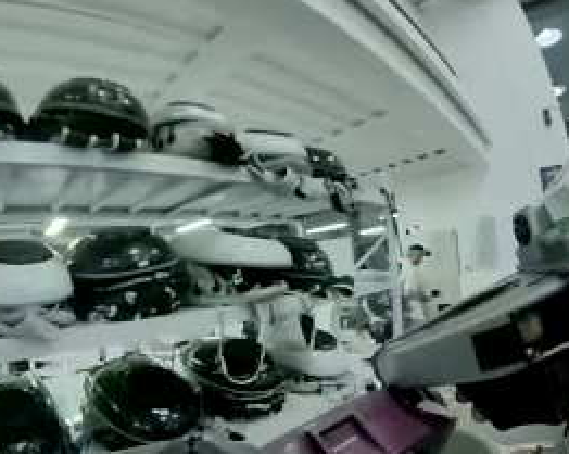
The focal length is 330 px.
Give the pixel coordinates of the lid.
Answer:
(368, 435)

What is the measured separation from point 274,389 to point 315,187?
0.733m

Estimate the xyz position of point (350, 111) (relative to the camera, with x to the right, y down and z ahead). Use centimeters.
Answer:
(62.1, -104.1, 307.0)

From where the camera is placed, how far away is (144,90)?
2115mm

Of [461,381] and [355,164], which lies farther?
[355,164]

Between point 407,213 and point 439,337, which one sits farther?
point 407,213

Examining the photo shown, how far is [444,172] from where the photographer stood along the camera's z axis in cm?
463.7

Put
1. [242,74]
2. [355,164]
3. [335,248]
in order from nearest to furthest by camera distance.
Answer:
[242,74] → [355,164] → [335,248]

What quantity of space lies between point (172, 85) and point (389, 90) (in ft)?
4.685

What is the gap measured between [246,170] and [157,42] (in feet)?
4.199

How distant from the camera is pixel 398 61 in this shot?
205.1 cm

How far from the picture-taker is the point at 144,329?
0.691 meters

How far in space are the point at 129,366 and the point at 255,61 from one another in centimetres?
198.7

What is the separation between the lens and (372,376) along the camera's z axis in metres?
1.417

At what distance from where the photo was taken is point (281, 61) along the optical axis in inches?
85.57

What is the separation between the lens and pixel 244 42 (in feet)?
5.633

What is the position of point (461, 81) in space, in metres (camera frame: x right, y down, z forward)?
(2.497, -2.012, 4.472)

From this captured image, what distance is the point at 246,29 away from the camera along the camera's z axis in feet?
5.483
